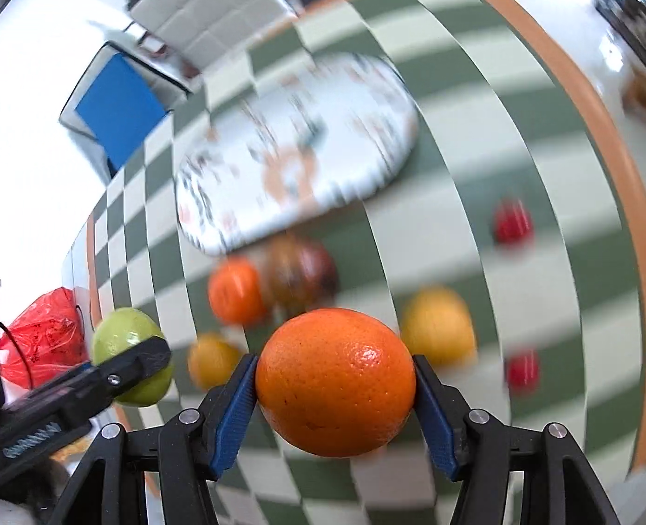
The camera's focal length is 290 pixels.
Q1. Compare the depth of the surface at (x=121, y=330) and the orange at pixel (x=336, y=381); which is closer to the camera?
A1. The orange at pixel (x=336, y=381)

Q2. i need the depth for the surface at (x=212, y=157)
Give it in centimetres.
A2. 31.6 cm

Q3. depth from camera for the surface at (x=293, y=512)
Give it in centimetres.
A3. 26.4 cm

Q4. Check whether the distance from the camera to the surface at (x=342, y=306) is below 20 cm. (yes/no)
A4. No

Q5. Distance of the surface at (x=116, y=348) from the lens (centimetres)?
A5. 13.4 cm

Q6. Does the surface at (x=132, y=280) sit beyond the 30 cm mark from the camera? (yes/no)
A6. Yes

